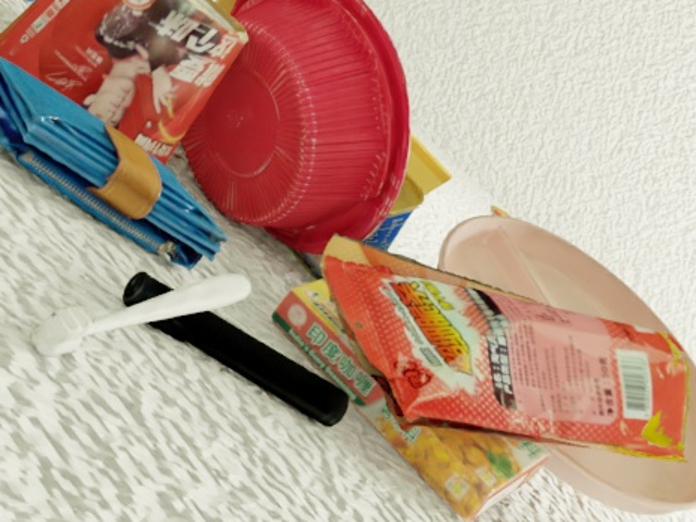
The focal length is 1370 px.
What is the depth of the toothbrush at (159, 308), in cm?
57.9
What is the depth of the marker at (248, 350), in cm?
64.2
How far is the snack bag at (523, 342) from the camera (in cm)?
75.5
